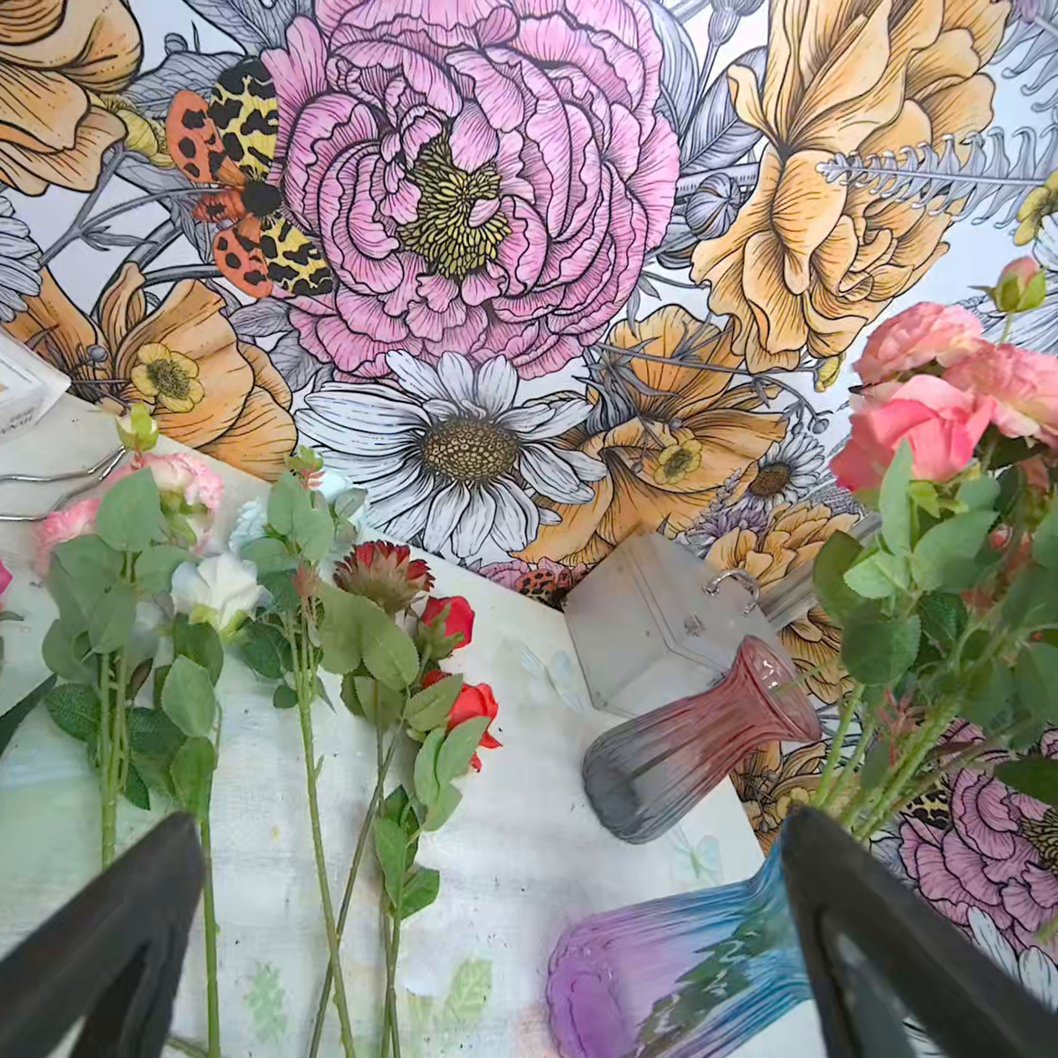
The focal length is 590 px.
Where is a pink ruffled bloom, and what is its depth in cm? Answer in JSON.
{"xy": [474, 137], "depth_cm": 45.0}
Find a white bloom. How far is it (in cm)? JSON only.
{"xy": [444, 450], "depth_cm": 63.0}
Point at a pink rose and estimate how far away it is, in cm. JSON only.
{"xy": [933, 416], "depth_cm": 33.4}
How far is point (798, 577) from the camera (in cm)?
89.4
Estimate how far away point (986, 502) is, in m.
0.340
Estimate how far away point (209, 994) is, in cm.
30.6
